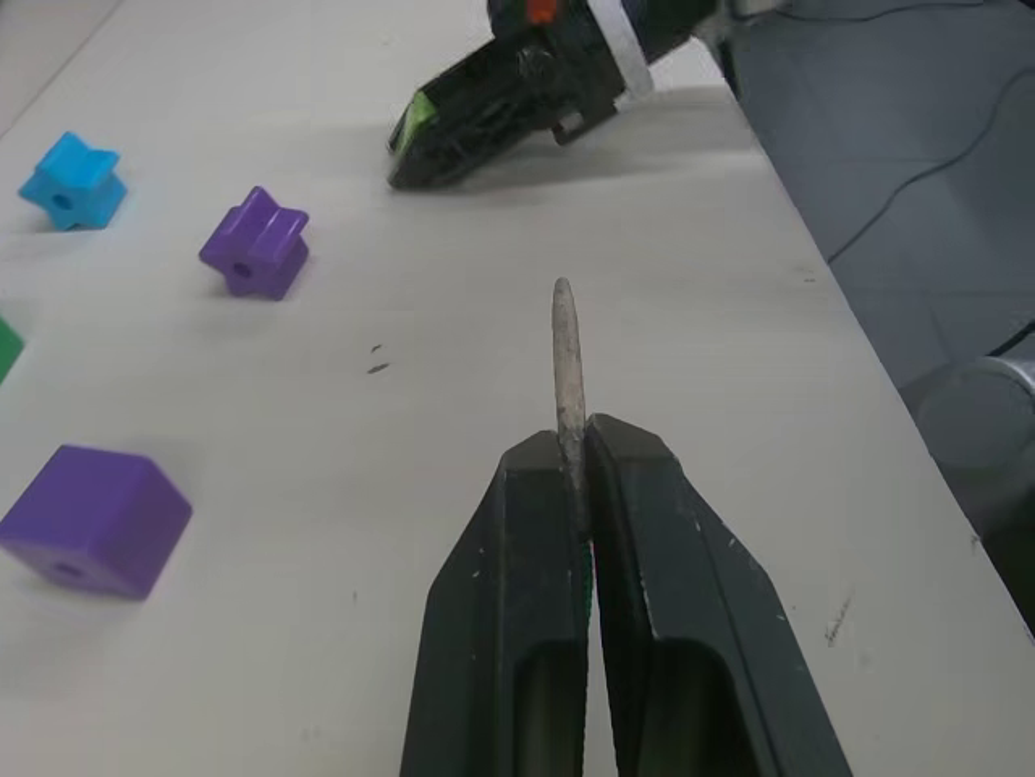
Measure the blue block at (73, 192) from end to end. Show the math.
Actual span ≈ 3.8 cm
Opposite edges: (53, 221), (102, 151)
Apparent span = √((102 − 53)² + (221 − 151)²) = 85 px
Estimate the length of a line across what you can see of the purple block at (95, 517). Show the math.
Actual span ≈ 3.9 cm
Opposite edges: (31, 482), (167, 556)
Apparent span = √((167 − 31)² + (556 − 482)²) = 155 px
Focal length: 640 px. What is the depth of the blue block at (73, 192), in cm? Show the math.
Distance from the camera = focal length × actual span / apparent span = 640 × 3.8 / 85 = 28.6 cm
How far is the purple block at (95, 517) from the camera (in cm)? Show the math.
Distance from the camera = focal length × actual span / apparent span = 640 × 3.9 / 155 = 16.1 cm
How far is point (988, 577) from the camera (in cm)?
15.7
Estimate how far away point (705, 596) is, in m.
0.064
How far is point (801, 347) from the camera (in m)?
0.211
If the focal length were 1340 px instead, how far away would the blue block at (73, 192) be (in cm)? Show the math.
Distance from the camera = focal length × actual span / apparent span = 1340 × 3.8 / 85 = 59.9 cm
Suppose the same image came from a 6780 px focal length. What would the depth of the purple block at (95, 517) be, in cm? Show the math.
Distance from the camera = focal length × actual span / apparent span = 6780 × 3.9 / 155 = 170.6 cm
